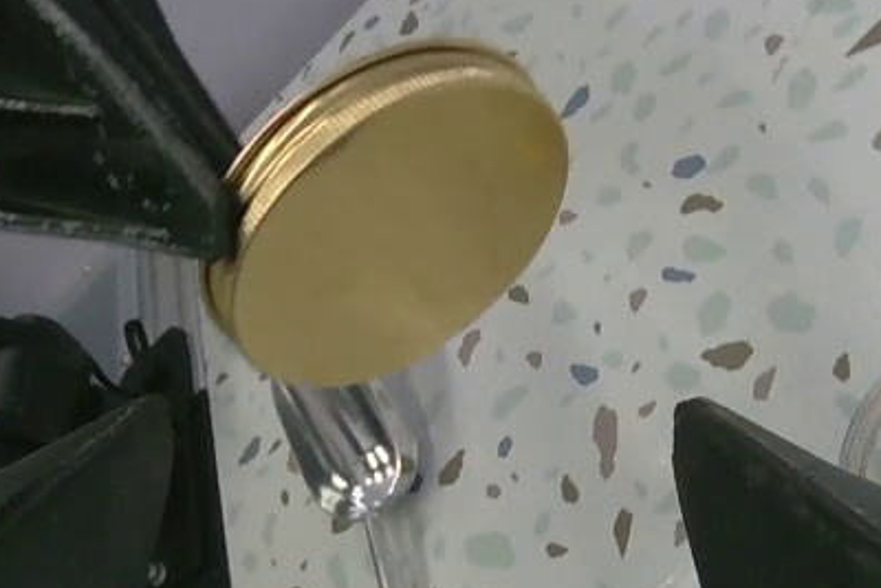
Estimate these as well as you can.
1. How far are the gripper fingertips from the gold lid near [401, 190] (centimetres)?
4.3 centimetres
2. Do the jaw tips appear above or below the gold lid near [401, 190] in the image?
below
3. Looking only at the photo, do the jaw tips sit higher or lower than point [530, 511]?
higher
